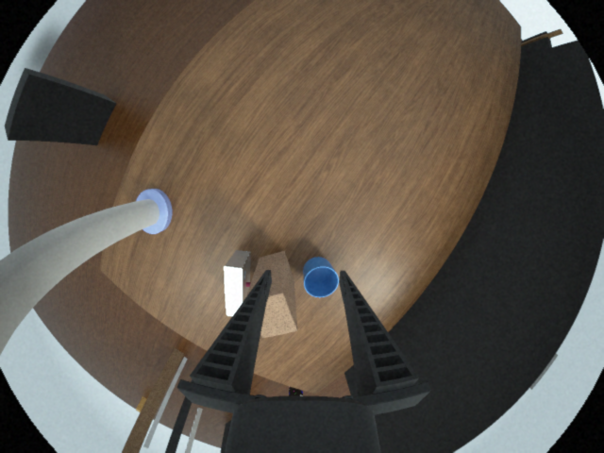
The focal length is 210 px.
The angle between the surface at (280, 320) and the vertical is 90 deg.
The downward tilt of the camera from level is 77 deg.
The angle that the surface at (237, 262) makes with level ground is 90 deg.
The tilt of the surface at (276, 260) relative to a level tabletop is 90 deg.
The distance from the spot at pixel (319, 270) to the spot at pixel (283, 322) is 166 mm.
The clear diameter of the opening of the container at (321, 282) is 58 mm.
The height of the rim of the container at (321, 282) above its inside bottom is 50 mm.
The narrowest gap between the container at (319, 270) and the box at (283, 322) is 19 mm.
